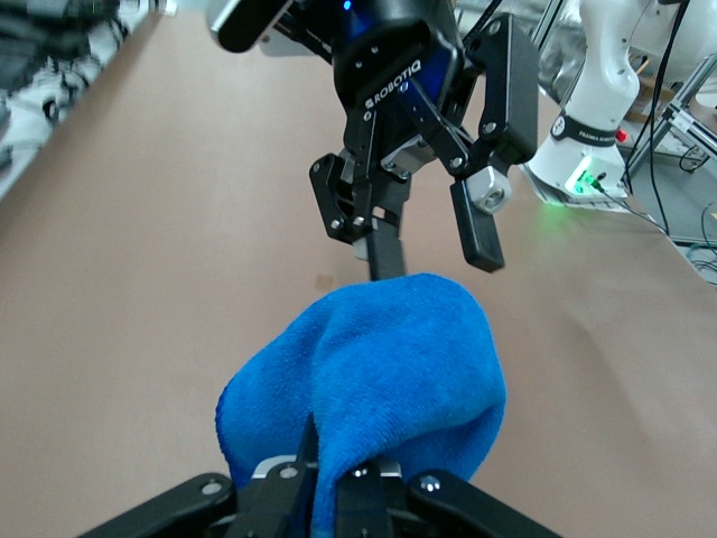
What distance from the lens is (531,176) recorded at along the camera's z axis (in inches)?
38.90

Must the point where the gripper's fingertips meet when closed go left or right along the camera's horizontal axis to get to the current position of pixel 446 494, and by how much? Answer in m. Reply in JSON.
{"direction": "right", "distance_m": 0.031}

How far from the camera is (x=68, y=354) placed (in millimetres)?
481

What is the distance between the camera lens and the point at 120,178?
2.323 feet

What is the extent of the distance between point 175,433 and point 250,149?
56.9 cm

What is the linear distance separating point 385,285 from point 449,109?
12.2cm

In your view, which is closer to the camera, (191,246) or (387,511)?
(387,511)

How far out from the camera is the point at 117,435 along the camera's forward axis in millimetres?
432

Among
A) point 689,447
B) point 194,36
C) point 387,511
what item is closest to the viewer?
point 387,511

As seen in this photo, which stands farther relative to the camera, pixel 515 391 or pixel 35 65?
pixel 35 65

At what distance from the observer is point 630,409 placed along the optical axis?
580mm

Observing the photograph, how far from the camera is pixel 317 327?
17.6 cm

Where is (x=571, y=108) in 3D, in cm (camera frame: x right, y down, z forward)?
(41.5, -32.7, 85.2)

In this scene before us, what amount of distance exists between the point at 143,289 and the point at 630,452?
25.54 inches

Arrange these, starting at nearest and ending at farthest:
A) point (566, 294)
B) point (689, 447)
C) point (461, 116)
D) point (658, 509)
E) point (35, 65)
1. point (461, 116)
2. point (658, 509)
3. point (689, 447)
4. point (566, 294)
5. point (35, 65)

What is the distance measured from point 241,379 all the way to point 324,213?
14.3 centimetres

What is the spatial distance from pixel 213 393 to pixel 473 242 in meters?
0.376

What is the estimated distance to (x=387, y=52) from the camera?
0.249 metres

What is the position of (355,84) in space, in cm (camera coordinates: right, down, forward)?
(-0.4, -11.7, 26.8)

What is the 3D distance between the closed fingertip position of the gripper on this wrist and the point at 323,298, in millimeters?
55

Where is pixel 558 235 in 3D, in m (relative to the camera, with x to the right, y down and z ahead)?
(0.382, -0.074, 0.841)

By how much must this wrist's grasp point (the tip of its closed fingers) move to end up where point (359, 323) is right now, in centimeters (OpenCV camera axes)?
(0.9, -4.3, 0.3)

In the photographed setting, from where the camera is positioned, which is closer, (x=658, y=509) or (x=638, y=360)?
(x=658, y=509)

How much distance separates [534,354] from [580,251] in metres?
0.308

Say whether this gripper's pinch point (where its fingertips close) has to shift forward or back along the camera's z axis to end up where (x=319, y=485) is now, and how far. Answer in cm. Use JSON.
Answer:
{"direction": "back", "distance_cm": 4.6}

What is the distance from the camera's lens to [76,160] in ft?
2.354

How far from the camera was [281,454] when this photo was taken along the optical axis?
0.175m
